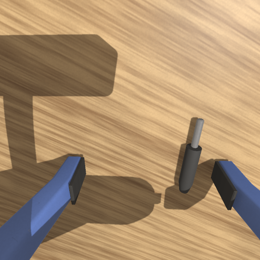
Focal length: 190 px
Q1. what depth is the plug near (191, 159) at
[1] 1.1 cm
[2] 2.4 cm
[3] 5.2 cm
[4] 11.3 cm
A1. [4]

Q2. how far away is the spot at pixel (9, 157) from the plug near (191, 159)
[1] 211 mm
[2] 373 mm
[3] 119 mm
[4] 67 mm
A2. [3]

